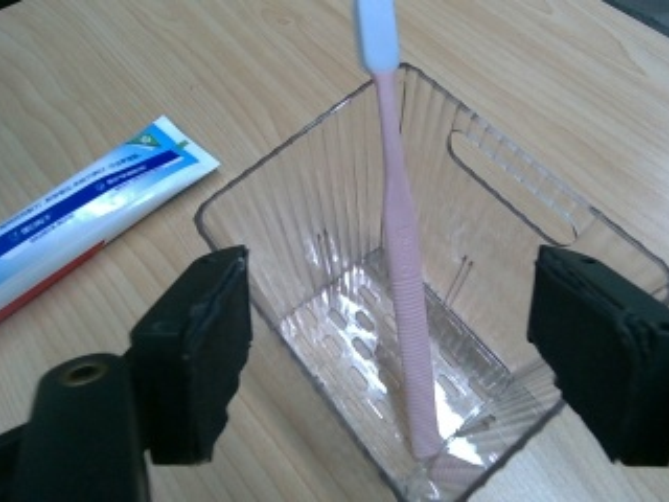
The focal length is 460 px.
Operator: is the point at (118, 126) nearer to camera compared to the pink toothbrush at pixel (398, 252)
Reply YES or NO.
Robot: NO
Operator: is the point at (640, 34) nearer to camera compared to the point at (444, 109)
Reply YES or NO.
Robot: NO
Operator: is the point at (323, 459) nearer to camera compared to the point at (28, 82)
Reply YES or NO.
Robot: YES
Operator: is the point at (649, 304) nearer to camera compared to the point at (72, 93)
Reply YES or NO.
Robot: YES
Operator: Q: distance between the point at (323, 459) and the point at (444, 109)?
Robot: 6.2 inches
